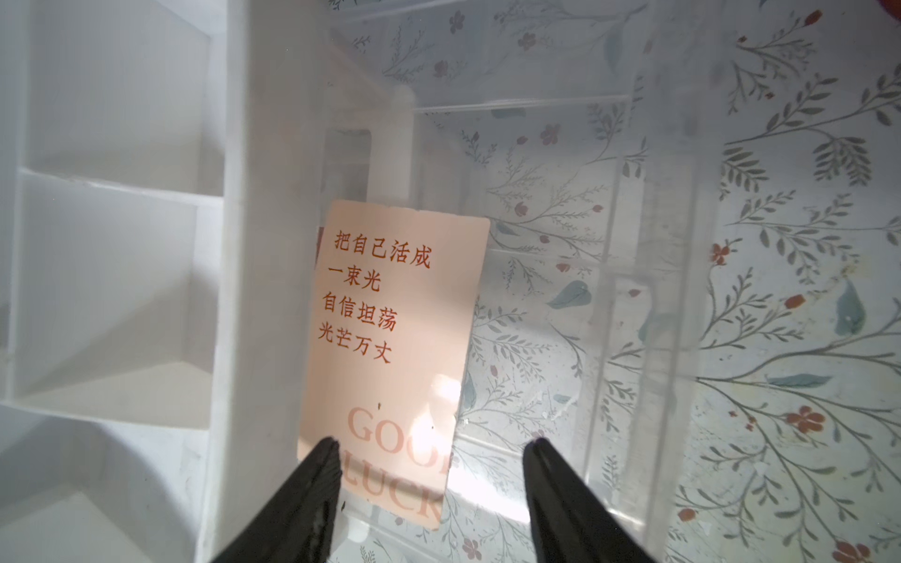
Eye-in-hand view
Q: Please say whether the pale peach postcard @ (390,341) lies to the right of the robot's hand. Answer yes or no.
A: No
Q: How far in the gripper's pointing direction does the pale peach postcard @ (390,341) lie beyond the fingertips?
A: 2.5 in
